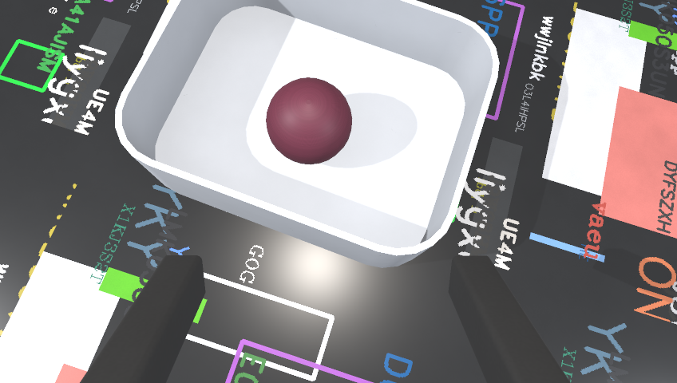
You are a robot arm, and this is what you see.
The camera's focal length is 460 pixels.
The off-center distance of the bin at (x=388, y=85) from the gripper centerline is 4.9 centimeters right.
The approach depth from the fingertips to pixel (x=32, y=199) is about 19.9 centimeters.
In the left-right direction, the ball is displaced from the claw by 1.2 centimeters left.
